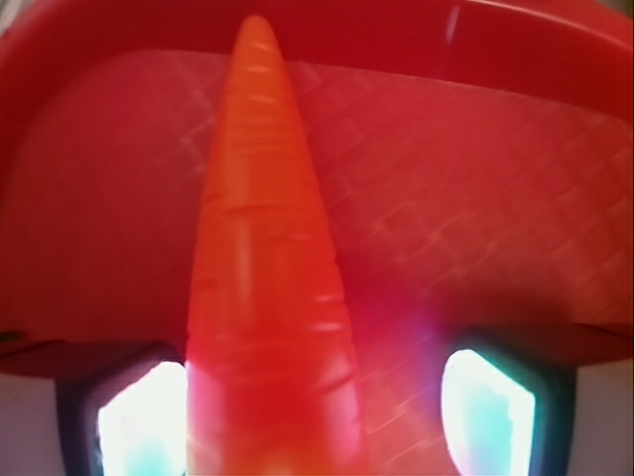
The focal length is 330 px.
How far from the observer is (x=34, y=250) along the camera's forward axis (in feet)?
0.281

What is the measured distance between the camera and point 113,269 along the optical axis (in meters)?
0.082

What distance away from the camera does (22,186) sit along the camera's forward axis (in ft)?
0.282

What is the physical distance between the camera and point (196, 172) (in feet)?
0.268

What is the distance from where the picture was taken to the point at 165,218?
8.2cm

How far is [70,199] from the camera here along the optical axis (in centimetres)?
8.5
